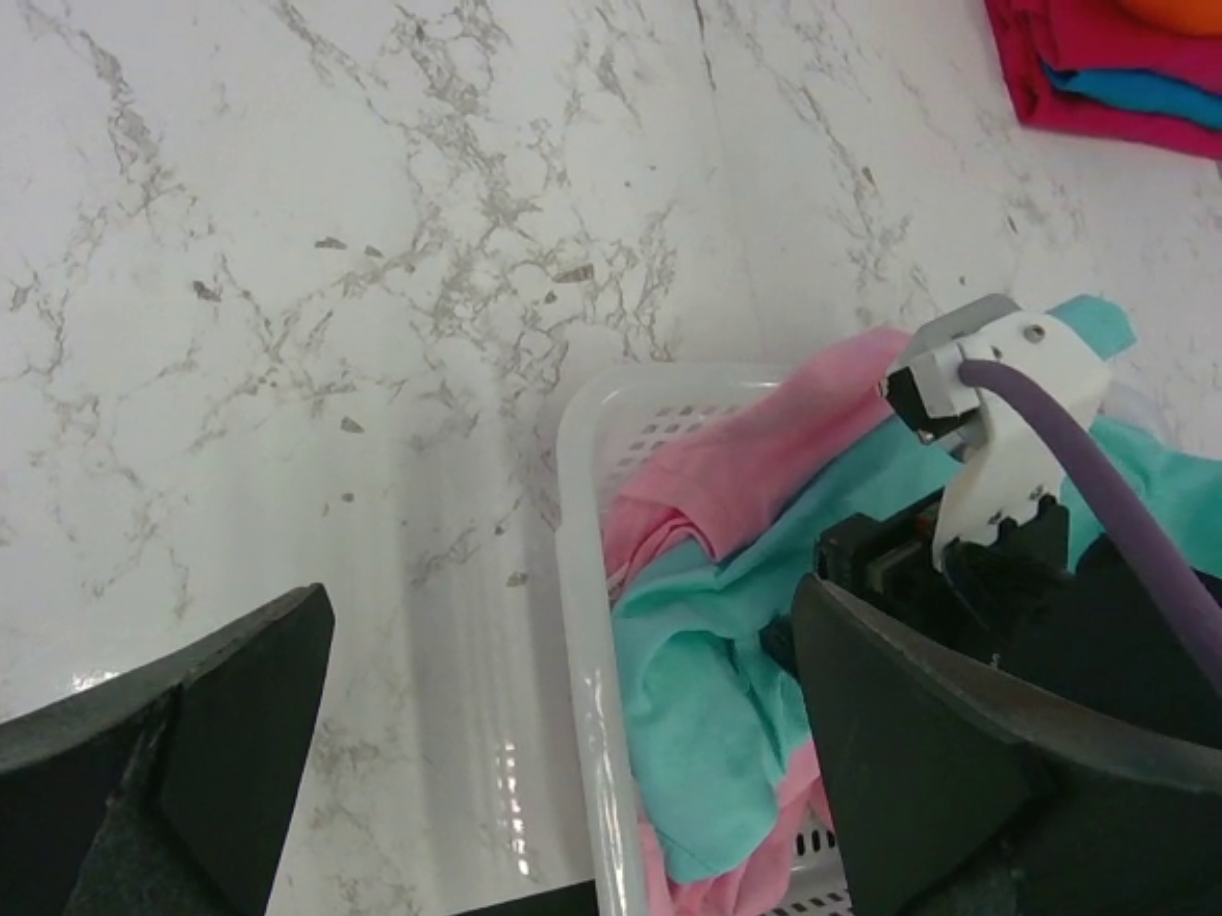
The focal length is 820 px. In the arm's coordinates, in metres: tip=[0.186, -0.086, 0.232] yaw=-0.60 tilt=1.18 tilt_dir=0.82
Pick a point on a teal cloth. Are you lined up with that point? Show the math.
Teal cloth: at (715, 717)
Spot straight below the gripper: (381, 680)
Error right in the picture: about 0.128 m
Error up in the picture: about -0.015 m
Picture right, in the arm's axes = (cos(yaw), sin(yaw)) = (cos(-0.60), sin(-0.60)) = (0.825, -0.565)
Picture up, in the arm's axes = (-sin(yaw), cos(yaw)) = (0.565, 0.825)
Move = error right * picture right + error up * picture up = 0.128 * (0.825, -0.565) + (-0.015) * (0.565, 0.825) = (0.097, -0.085) m
Target = tip + move = (0.186, -0.086) + (0.097, -0.085) = (0.283, -0.171) m
Length of the move = sqrt(0.097^2 + (-0.085)^2) = 0.129 m
Lined up (within 0.02 m)? 0.129 >= 0.02, so no
